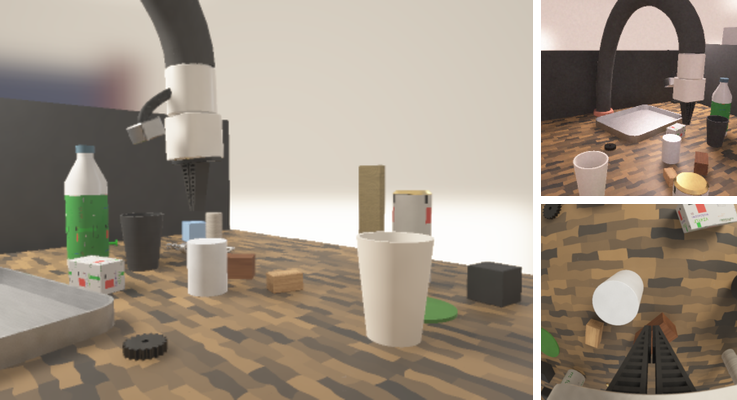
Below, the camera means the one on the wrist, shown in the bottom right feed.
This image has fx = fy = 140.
Operator: Tell me which way, left or right, the TCP should go for the cylinder seen at (618, 297).
Robot: Confirmed: left.
Operator: how much do we translate the arm in the plane normal to the approach direction to target the box seen at (705, 215)
Robot: Roughly 62 millimeters right and 113 millimeters up.
Operator: Looking at this photo, what's the depth of the cylinder seen at (618, 297)?
Robot: It's about 145 millimeters away.
Operator: In which lateral direction, left or right, does the gear sit relative to the gripper?
Robot: Left.
Operator: The box seen at (705, 215) — how far ahead of the fingertips along the approach axis?
Robot: Something like 62 millimeters.
Operator: Relative to the gripper, how far over to the left or right is the block seen at (593, 333)?
Robot: It's 97 millimeters left.
Operator: Along the gripper's forward direction, how far do the fingertips have left to the gear?
Robot: 97 millimeters or so.
